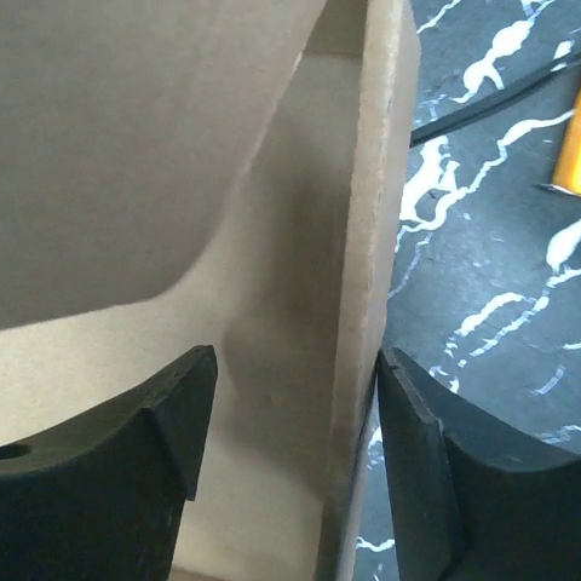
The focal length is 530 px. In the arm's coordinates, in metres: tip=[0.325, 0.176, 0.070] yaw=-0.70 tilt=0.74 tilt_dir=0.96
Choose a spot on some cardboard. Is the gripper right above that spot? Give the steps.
Cardboard: pixel (264, 283)
Spot straight below the gripper: (298, 344)
Error right in the picture ~ -0.011 m
Error up in the picture ~ 0.018 m
Picture right, in the arm's axes = (cos(yaw), sin(yaw)) = (cos(-0.70), sin(-0.70)) = (0.765, -0.644)
Picture up, in the arm's axes = (-sin(yaw), cos(yaw)) = (0.644, 0.765)
Move = error right * picture right + error up * picture up = -0.011 * (0.765, -0.644) + 0.018 * (0.644, 0.765) = (0.003, 0.021) m
New position = tip + move = (0.325, 0.176) + (0.003, 0.021) = (0.328, 0.197) m
Distance to move = sqrt(0.003**2 + 0.021**2) = 0.021 m
Lined up (within 0.02 m)? 0.021 >= 0.02, so no
